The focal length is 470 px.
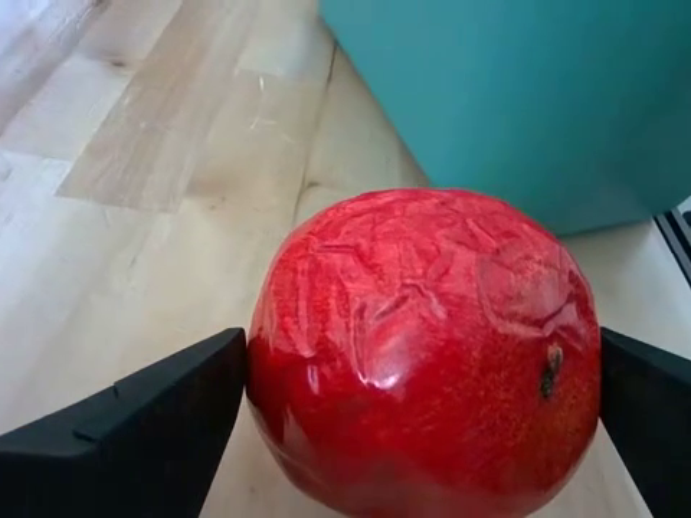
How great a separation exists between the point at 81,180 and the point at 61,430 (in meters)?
0.147

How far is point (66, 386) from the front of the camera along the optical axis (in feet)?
0.434

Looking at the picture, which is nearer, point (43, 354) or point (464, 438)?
point (464, 438)

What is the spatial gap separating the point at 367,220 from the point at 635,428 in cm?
6.6

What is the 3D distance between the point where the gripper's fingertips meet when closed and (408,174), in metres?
0.125

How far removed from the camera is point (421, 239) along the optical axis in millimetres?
88

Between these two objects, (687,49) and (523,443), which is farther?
(687,49)

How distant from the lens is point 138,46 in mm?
247

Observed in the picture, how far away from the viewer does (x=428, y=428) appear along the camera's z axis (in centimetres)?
7.4

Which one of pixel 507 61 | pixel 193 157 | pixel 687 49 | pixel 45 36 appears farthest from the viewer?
pixel 45 36

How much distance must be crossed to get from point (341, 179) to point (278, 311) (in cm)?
12.8

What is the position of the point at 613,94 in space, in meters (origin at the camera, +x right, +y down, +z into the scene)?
(0.081, -0.050, 0.134)

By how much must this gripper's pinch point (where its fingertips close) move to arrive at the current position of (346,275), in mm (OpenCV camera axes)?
(-17, -17, -22)

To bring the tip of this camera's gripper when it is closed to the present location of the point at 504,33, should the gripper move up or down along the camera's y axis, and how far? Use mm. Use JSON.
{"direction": "up", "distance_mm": 91}

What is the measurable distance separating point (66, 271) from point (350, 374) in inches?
4.85

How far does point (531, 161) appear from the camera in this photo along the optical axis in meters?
0.162

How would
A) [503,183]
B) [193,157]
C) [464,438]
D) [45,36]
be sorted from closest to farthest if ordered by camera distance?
[464,438], [503,183], [193,157], [45,36]

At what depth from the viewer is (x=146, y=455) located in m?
0.069

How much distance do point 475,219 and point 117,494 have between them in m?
0.075

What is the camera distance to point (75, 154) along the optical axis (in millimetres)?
192

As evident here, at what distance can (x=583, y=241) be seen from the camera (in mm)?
210

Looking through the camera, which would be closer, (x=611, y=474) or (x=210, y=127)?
(x=611, y=474)

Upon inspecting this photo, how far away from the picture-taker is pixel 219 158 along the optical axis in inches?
8.05

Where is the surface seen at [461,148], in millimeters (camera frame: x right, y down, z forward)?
(47, -44, 185)

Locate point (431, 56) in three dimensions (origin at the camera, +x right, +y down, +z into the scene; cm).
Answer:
(3.4, -8.0, 18.3)

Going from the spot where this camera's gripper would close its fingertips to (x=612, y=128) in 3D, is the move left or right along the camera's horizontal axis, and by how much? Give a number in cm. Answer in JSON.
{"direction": "right", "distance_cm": 6.9}
